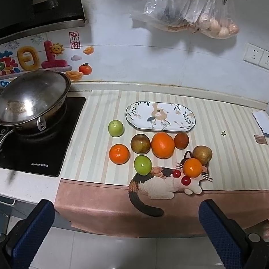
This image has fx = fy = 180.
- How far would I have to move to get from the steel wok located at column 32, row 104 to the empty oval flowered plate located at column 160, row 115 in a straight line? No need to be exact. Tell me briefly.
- Roughly 431 mm in a straight line.
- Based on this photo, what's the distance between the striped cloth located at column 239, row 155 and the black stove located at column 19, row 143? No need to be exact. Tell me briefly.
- Somewhere around 752 mm.
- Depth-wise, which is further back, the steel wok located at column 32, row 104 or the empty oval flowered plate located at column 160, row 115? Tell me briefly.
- The empty oval flowered plate is the farther one.
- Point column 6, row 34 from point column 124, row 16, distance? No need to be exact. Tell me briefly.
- About 395 mm, straight-line.
